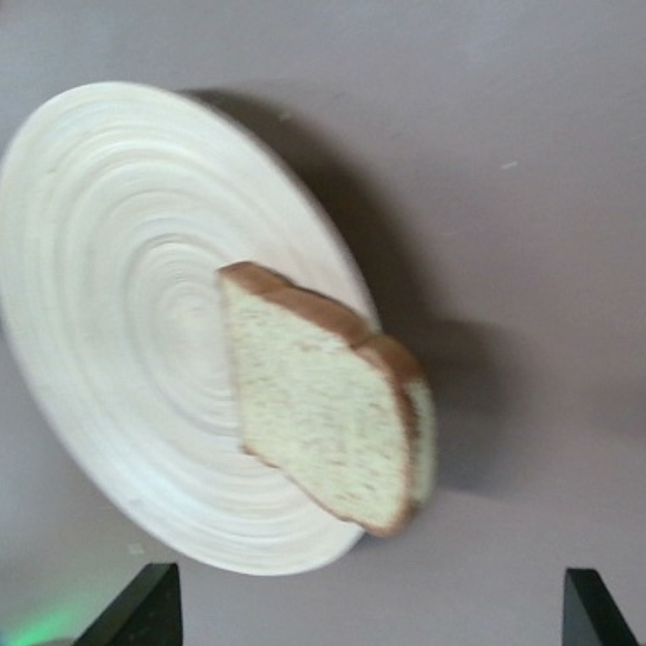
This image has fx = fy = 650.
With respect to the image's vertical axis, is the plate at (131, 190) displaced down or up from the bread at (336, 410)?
up

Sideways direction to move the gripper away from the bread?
right

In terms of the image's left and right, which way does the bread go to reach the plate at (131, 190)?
left

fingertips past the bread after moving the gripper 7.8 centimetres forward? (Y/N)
N

